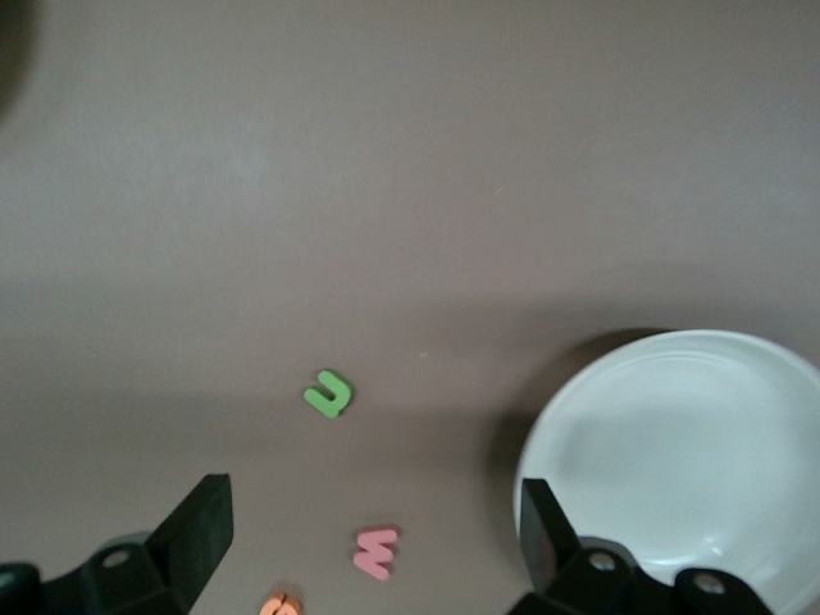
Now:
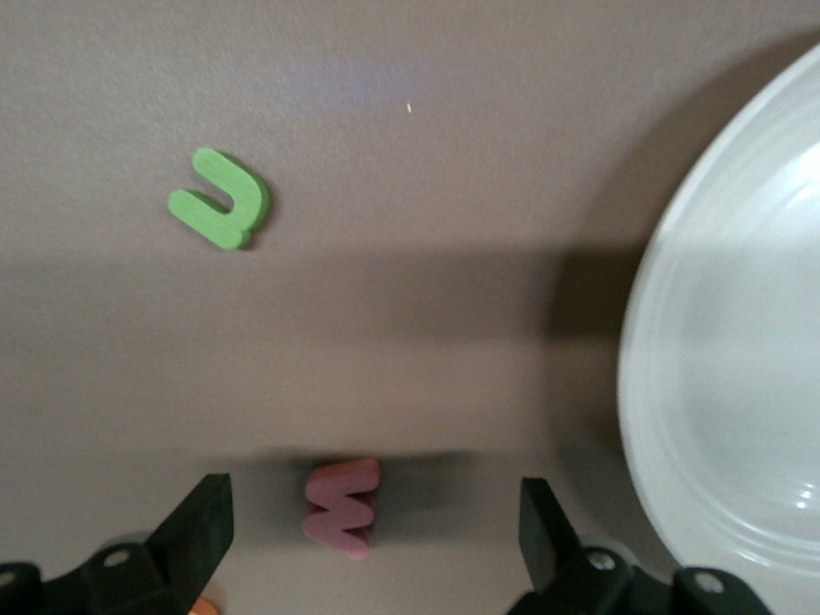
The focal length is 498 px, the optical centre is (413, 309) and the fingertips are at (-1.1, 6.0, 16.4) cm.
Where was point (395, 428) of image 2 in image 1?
[407, 509]
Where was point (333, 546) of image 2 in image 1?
[370, 572]
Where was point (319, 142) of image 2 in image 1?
[379, 368]
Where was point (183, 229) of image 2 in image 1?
[310, 407]
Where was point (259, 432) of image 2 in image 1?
[335, 507]
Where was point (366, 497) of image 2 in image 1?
[389, 546]
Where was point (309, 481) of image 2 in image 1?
[359, 534]
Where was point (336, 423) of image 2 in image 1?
[376, 504]
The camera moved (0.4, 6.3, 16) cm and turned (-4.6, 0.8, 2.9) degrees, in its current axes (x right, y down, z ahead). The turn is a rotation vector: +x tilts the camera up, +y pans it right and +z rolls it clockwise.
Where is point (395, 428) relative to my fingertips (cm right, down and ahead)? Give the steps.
Match in image 1: (407, 509)
Lens distortion: small, but the shift is too small to rely on once the turn is undone
Depth ≈ 16.8 cm
Right of the camera = (x − centre x) × depth ÷ focal length = (395 − 413) × 16.8 ÷ 498 = -0.6 cm
Down from the camera = (y − centre y) × depth ÷ focal length = (428 − 309) × 16.8 ÷ 498 = 4.0 cm
Offset = (right, down, depth) − fingertips = (-0.6, 4.0, 16.8) − (-1.1, 6.0, 16.4) = (0.5, -2.0, 0.4) cm
Is that point where the fingertips would close? no
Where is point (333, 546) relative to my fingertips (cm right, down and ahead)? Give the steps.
Match in image 1: (370, 572)
Lens distortion: small
Corrected for the turn = (370, 572) rotated by (4.6, -0.8, -2.9) degrees = (377, 525)
Parallax in x = 377 − 333 = 44 px
Pixels from centre = 377 − 413 = -36 px
Depth = (focal length × move right − pixels from centre × move ahead) ÷ parallax = (498 × 0.4 − (-36) × 16) ÷ 44 = (199.2 − (-576)) ÷ 44 = 775.2 ÷ 44 = 17.6 cm
Right of the camera = (x − centre x) × depth ÷ focal length = (333 − 413) × 17.6 ÷ 498 = -2.8 cm
Down from the camera = (y − centre y) × depth ÷ focal length = (546 − 309) × 17.6 ÷ 498 = 8.4 cm
Offset = (right, down, depth) − fingertips = (-2.8, 8.4, 17.6) − (-1.1, 6.0, 16.4) = (-1.7, 2.4, 1.2) cm
Is that point where the fingertips would close? no
